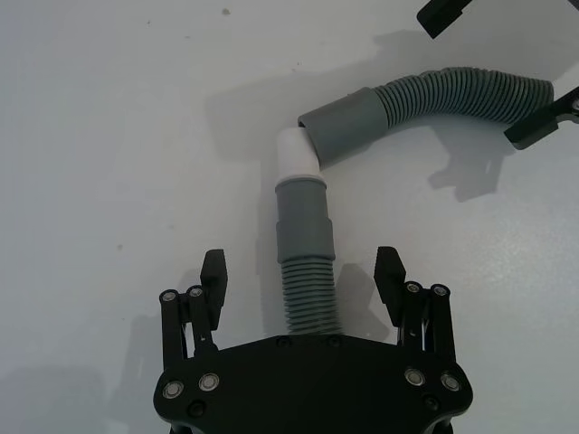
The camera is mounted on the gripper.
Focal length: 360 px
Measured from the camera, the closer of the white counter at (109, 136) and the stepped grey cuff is the stepped grey cuff.
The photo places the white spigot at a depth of 14 centimetres.
